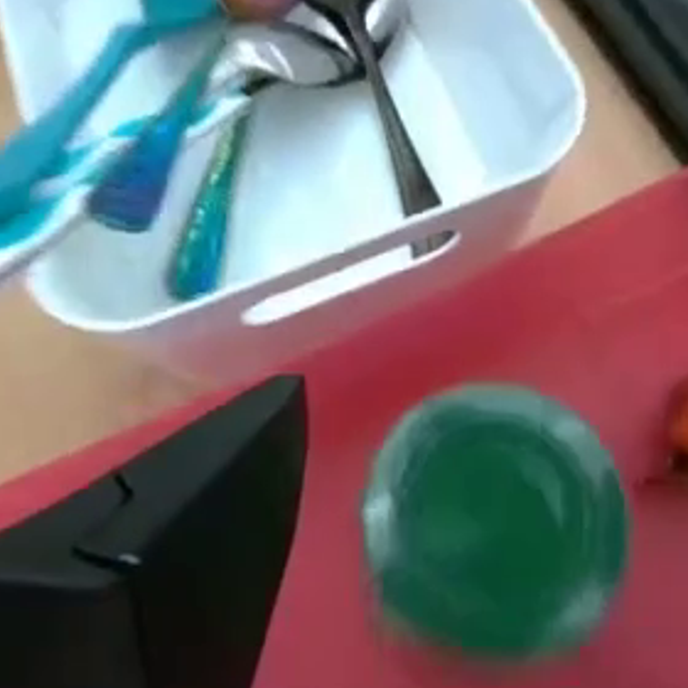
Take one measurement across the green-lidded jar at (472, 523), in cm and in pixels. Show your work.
Real size ≈ 4.4 cm
Endpoints: (362, 523), (630, 523)
Size in the image = 630 - 362 = 268 px
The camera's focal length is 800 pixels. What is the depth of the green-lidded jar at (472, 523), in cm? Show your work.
Distance = focal length · real size / size in the image = 800 · 4.4 / 268 = 13.1 cm
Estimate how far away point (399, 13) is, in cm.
29.5
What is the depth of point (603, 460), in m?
0.14
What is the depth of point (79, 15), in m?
0.30
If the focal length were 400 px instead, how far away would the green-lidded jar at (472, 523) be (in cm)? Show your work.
Distance = focal length · real size / size in the image = 400 · 4.4 / 268 = 6.6 cm
